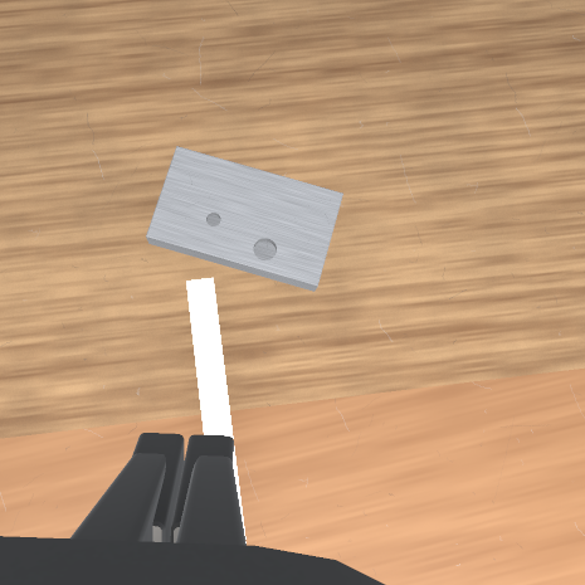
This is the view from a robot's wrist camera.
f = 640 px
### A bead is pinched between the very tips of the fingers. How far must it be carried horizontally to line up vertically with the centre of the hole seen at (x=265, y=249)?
11.6 centimetres.

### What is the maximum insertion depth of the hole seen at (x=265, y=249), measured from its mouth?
0.6 centimetres.

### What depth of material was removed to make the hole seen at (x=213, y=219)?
0.4 centimetres.

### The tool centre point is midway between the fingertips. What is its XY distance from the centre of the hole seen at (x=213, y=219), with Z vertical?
13.0 centimetres.

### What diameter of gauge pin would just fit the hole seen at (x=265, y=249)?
1.4 centimetres.

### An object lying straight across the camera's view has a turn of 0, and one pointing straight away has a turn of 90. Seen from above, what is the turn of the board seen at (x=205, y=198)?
15 deg.

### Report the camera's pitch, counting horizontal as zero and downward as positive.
76 deg.

